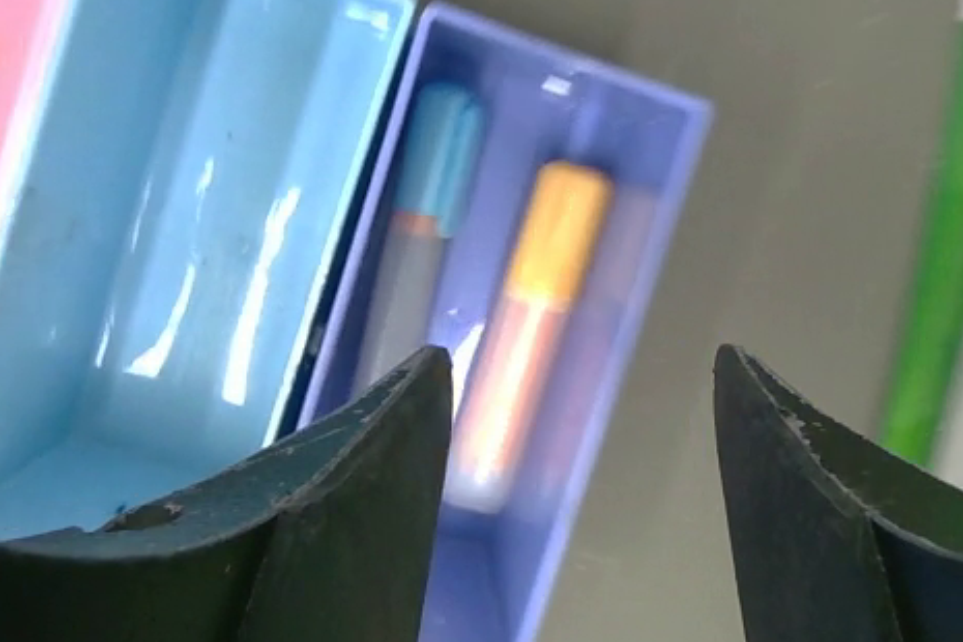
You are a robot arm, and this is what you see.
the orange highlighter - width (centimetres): 2.3
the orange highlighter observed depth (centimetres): 25.9
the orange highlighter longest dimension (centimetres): 12.1
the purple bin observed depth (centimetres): 27.0
